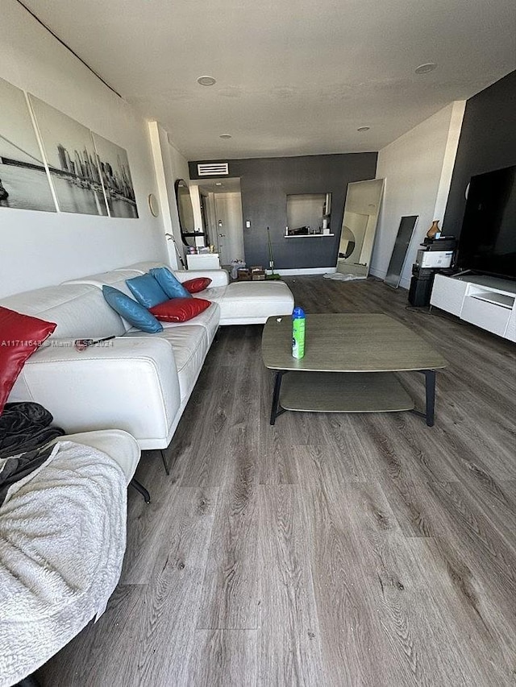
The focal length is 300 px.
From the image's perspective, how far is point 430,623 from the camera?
0.87m

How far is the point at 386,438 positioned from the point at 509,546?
0.62 metres

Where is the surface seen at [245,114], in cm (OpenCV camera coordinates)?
(-16, -292, 387)

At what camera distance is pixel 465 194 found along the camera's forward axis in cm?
377

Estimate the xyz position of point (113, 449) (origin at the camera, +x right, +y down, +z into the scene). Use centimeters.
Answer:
(-48, 35, 101)

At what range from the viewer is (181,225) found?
204 inches

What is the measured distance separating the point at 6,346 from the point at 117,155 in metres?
2.83

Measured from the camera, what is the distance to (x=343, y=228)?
6500 millimetres

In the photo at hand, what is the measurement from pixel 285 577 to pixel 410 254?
514 centimetres

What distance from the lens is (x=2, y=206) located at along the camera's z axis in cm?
167

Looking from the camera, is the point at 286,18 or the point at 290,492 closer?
the point at 290,492

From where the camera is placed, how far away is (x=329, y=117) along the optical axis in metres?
4.09

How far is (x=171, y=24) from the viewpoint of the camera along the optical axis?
7.07ft

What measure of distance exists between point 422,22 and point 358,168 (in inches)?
169

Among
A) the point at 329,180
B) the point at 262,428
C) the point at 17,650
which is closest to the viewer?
the point at 17,650

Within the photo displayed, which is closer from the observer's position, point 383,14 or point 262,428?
point 262,428

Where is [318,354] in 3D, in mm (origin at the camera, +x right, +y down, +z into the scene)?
(334, 62, 1671)

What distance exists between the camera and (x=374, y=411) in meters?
1.70

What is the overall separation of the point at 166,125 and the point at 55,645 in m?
5.06

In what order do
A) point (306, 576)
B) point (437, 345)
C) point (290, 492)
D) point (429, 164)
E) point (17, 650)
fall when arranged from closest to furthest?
point (17, 650), point (306, 576), point (290, 492), point (437, 345), point (429, 164)

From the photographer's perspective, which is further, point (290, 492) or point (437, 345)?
point (437, 345)

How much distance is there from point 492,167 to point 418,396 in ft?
10.2

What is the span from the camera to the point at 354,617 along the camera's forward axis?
0.88 meters
